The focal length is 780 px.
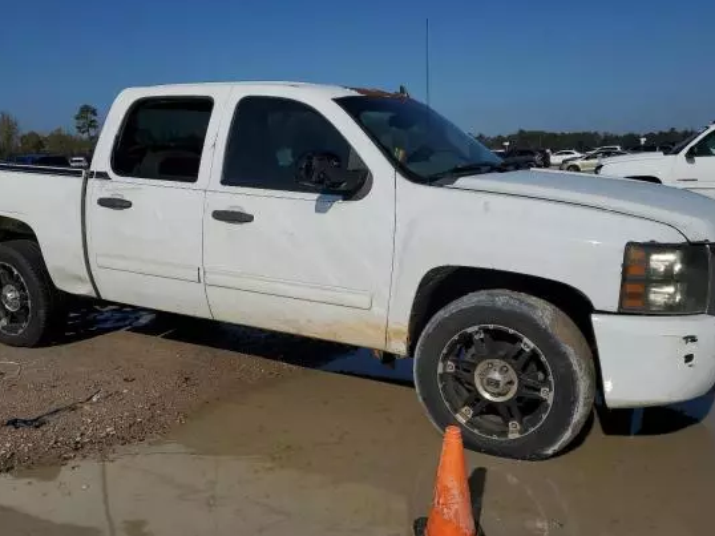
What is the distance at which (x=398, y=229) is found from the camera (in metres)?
4.18

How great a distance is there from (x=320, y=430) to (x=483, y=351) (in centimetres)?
114

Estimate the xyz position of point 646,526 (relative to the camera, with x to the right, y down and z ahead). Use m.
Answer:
(1.27, 1.13, 3.42)

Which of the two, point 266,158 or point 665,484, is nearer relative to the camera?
point 665,484

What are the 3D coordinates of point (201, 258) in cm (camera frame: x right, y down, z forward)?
(-97, -6, 482)

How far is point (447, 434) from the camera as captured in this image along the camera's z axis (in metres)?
3.27

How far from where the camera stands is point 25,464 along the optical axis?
3980mm

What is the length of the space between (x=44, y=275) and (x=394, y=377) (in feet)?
8.95

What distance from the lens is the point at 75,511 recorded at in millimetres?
3496

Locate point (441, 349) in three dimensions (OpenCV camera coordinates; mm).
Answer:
(442, 425, 4076)

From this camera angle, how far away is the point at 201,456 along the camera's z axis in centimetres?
416

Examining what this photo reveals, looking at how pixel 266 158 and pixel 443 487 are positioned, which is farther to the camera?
pixel 266 158

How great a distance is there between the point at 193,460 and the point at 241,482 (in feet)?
1.30

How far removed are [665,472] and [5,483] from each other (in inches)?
130

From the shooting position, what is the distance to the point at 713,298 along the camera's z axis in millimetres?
3739

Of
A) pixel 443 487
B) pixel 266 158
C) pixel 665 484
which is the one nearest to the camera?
pixel 443 487

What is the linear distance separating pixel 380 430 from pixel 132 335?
114 inches

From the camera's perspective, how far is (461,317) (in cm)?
402

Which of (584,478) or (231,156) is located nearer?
(584,478)

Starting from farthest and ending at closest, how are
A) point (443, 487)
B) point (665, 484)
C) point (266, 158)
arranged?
point (266, 158)
point (665, 484)
point (443, 487)

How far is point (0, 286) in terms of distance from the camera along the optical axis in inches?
241

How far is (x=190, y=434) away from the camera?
4.48 metres

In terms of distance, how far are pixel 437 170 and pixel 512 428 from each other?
1.54 m
